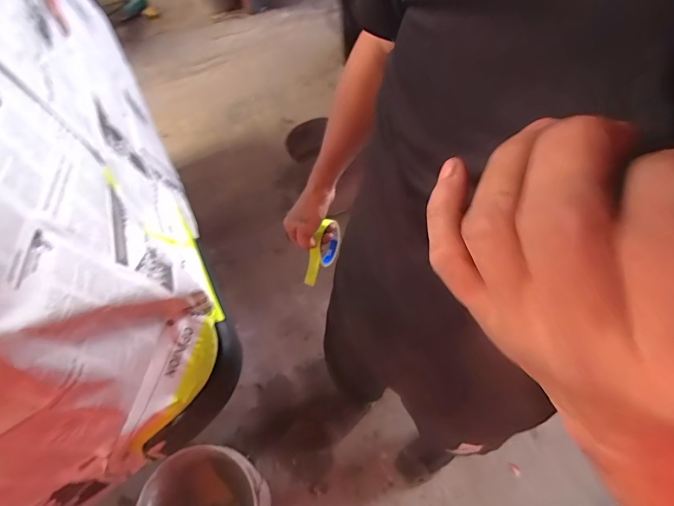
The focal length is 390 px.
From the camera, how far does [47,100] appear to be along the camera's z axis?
50.5 cm

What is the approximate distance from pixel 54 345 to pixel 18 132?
0.242 meters

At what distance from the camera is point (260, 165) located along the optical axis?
1916 mm

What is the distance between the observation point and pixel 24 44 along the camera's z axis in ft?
1.686

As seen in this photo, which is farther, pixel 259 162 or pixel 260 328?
pixel 259 162

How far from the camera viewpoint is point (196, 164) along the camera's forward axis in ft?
6.178

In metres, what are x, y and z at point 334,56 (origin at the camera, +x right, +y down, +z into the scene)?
(-0.021, -1.064, 2.114)

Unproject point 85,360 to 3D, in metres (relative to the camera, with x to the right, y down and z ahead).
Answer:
(-0.294, 0.125, 0.446)

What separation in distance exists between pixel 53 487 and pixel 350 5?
5.061 feet

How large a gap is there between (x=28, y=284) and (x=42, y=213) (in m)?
0.091

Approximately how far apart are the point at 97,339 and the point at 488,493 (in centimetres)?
117.7

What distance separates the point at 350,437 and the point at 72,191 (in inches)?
44.75

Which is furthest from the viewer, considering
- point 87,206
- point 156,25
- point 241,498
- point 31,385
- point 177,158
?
point 156,25

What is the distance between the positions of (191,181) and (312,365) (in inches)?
42.08

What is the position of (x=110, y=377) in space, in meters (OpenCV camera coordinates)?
(-0.289, 0.158, 0.490)

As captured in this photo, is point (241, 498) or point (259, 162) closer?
point (241, 498)

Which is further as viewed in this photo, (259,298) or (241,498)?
(259,298)

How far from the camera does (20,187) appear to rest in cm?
40.4

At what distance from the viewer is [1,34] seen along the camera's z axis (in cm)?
45.7

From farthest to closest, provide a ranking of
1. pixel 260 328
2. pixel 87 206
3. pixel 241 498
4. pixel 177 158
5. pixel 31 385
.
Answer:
pixel 177 158 > pixel 260 328 > pixel 241 498 > pixel 87 206 > pixel 31 385

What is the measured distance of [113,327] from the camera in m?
0.501

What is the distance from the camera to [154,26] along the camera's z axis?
93.96 inches

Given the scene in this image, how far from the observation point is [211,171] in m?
1.892
